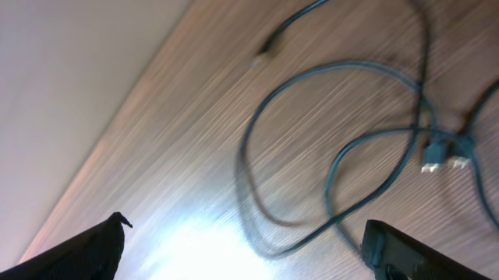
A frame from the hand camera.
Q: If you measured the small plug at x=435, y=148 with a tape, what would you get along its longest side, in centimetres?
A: Roughly 3 centimetres.
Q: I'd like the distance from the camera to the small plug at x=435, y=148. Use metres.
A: Roughly 0.22 metres.
